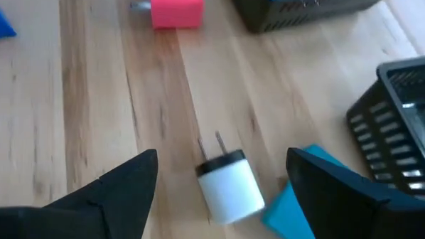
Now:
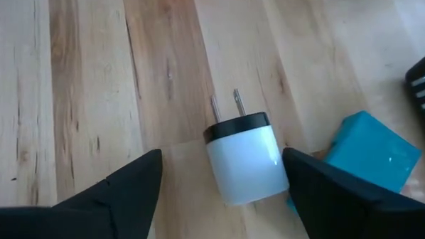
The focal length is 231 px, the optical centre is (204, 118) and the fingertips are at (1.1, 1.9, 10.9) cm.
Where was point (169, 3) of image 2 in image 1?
[161, 57]
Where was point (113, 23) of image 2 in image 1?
[115, 74]
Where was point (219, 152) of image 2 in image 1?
[209, 183]
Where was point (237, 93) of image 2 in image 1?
[218, 134]
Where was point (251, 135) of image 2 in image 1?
[233, 168]
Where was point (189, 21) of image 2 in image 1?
[178, 72]
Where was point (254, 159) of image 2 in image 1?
[236, 187]
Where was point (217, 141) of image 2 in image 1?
[207, 174]
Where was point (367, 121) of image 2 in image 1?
[318, 153]
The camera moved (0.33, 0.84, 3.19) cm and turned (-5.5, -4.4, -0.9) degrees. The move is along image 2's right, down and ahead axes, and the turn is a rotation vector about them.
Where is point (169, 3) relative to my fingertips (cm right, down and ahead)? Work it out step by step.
Same point in image 1: (161, 57)
Lens distortion: small
Corrected for the turn = (161, 57) rotated by (5.5, 4.4, 0.9) degrees = (179, 33)
Shift in y = 33 − 3 = 30 px
Pixels from centre = 33 − 118 = -85 px
Depth = (focal length × move down − pixels from centre × move ahead) / shift = (231 × 0.84 − (-85) × 3.19) / 30 = (194.04 − (-271.15)) / 30 = 465.19 / 30 = 15.5 cm
Right of the camera = (x − centre x) × depth / focal length = (169 − 204) × 15.5 / 231 = -2.3 cm
Down from the camera = (y − centre y) × depth / focal length = (3 − 118) × 15.5 / 231 = -7.7 cm
Offset = (right, down, depth) − fingertips = (-2.3, -7.7, 15.5) − (1.1, 1.9, 10.9) = (-3.4, -9.6, 4.6) cm
Between the fingers? no
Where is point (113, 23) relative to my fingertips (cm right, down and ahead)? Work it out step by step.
Same point in image 1: (115, 74)
Lens distortion: small
Corrected for the turn = (115, 74) rotated by (5.5, 4.4, 0.9) degrees = (134, 51)
Shift in y = 51 − 23 = 28 px
Pixels from centre = 51 − 118 = -67 px
Depth = (focal length × move down − pixels from centre × move ahead) / shift = (231 × 0.84 − (-67) × 3.19) / 28 = (194.04 − (-213.73)) / 28 = 407.77 / 28 = 14.6 cm
Right of the camera = (x − centre x) × depth / focal length = (113 − 204) × 14.6 / 231 = -5.8 cm
Down from the camera = (y − centre y) × depth / focal length = (23 − 118) × 14.6 / 231 = -6.0 cm
Offset = (right, down, depth) − fingertips = (-5.8, -6.0, 14.6) − (1.1, 1.9, 10.9) = (-6.9, -7.9, 3.7) cm
Between the fingers? no
